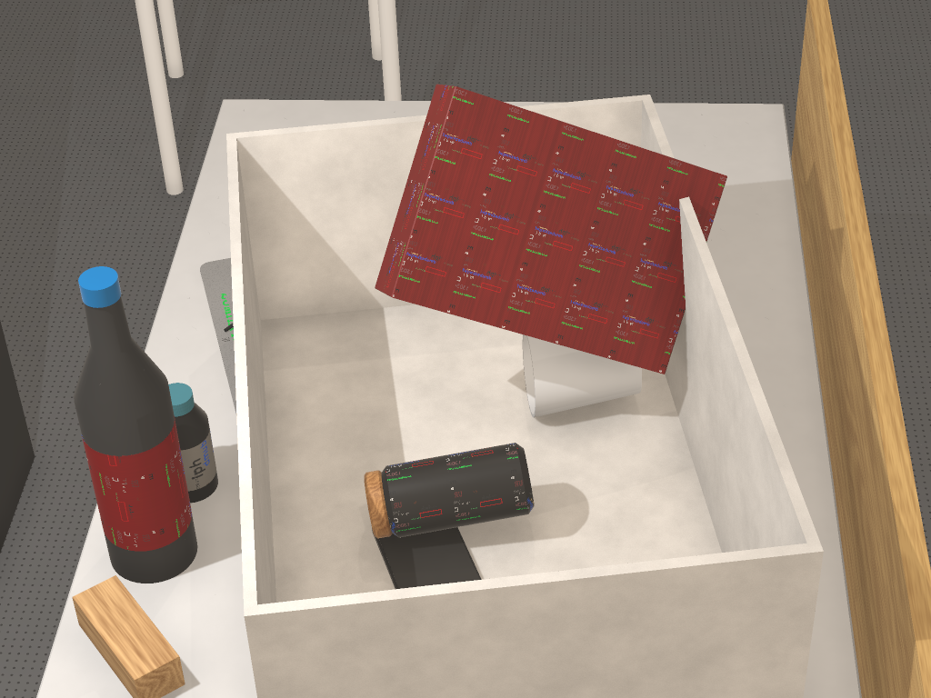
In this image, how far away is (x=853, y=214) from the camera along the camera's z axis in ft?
5.528

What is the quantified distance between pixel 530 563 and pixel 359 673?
30.5cm

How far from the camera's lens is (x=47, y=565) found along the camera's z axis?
7.846 ft

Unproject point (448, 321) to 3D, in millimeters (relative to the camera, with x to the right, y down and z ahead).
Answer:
(-17, -28, 1794)

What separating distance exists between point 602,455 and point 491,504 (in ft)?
0.529

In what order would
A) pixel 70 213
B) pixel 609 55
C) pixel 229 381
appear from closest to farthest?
pixel 229 381 → pixel 70 213 → pixel 609 55

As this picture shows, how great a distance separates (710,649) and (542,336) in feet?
1.179

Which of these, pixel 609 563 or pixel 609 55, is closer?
pixel 609 563

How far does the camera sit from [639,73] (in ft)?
10.820

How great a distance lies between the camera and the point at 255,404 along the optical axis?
1506mm

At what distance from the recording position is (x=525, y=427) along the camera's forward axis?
1.670 meters

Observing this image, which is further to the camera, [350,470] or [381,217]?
[381,217]

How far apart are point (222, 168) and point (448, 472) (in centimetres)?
64.3

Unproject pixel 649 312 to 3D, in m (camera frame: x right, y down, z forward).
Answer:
(0.162, -0.032, 1.579)

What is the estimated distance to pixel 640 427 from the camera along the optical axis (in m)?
1.665

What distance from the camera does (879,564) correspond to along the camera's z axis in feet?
4.756

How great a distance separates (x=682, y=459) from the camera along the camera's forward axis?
1.631m
